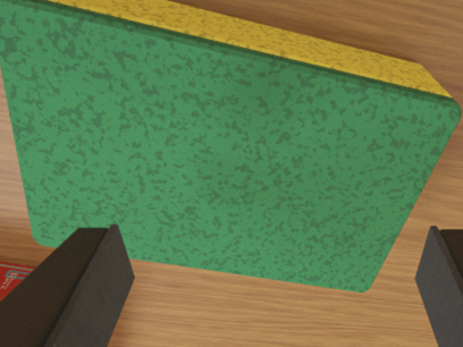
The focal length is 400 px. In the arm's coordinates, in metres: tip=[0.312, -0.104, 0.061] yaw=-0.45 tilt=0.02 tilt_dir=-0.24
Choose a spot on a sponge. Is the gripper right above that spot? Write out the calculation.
Sponge: at (213, 134)
Going straight down, the gripper lands at: (275, 169)
Offset right in the picture ~ -0.015 m
Offset up in the picture ~ 0.010 m
Picture right, in the arm's axes = (cos(yaw), sin(yaw)) = (cos(-0.45), sin(-0.45)) = (0.900, -0.435)
Picture up, in the arm's axes = (-sin(yaw), cos(yaw)) = (0.435, 0.900)
Move = offset right * picture right + offset up * picture up = -0.015 * (0.900, -0.435) + 0.010 * (0.435, 0.900) = (-0.009, 0.016) m
Target = tip + move = (0.312, -0.104) + (-0.009, 0.016) = (0.303, -0.088) m
Distance to move = sqrt((-0.009)**2 + 0.016**2) = 0.018 m
Lined up (within 0.02 m)? 0.018 < 0.02, so yes
